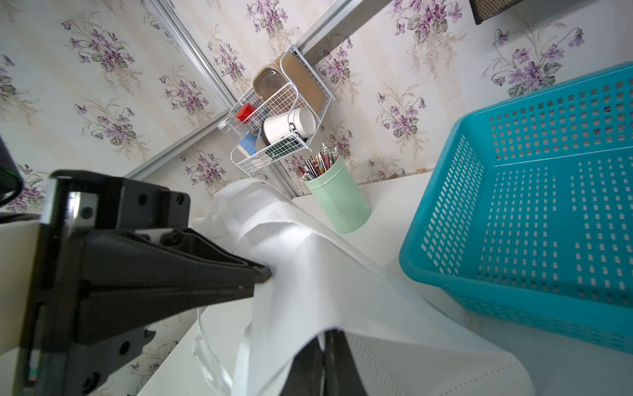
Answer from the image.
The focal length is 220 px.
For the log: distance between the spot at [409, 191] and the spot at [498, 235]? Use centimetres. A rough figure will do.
21 centimetres
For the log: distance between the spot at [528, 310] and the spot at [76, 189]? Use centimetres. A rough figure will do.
30 centimetres
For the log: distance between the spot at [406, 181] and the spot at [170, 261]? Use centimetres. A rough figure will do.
54 centimetres
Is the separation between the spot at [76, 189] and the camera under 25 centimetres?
yes
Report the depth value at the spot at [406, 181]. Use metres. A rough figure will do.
0.56 metres
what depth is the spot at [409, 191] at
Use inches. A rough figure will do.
21 inches
